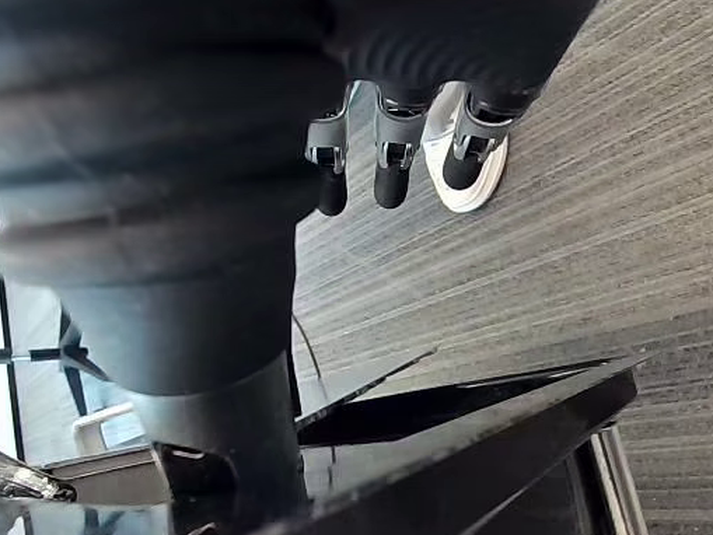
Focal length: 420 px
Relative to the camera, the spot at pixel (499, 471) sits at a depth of 8.3 cm.
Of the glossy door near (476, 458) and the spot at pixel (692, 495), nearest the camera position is the glossy door near (476, 458).
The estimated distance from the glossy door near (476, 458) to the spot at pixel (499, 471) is 0.8 cm.
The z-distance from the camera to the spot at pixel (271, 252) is 6.3 cm.
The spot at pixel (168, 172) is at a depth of 5.3 cm.
